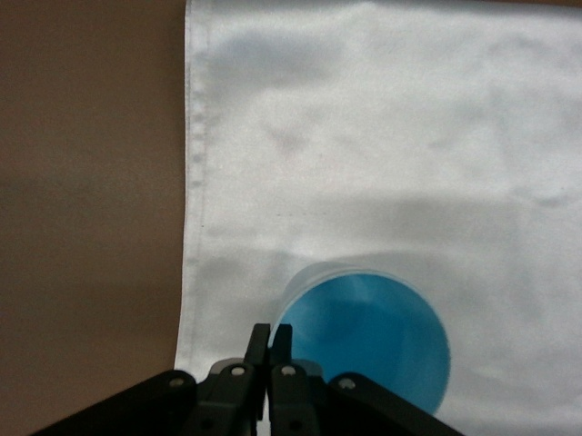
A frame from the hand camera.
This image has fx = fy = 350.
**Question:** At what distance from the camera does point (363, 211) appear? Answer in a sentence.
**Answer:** Point (363, 211) lies at roughly 0.243 meters from the camera.

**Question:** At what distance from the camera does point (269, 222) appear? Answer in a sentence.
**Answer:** Point (269, 222) lies at roughly 0.239 meters from the camera.

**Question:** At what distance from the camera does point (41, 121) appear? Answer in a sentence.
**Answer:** Point (41, 121) lies at roughly 0.231 meters from the camera.

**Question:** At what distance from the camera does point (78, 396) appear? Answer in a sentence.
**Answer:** Point (78, 396) lies at roughly 0.242 meters from the camera.

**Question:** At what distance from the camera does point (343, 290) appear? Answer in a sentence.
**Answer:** Point (343, 290) lies at roughly 0.234 meters from the camera.

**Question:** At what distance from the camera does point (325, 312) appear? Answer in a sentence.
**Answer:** Point (325, 312) lies at roughly 0.234 meters from the camera.

